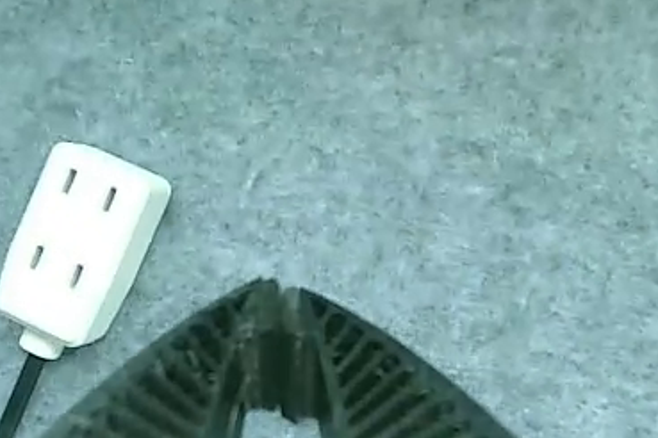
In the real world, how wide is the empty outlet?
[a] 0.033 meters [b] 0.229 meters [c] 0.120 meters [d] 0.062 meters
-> [a] 0.033 meters
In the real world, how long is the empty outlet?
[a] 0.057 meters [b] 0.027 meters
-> [a] 0.057 meters
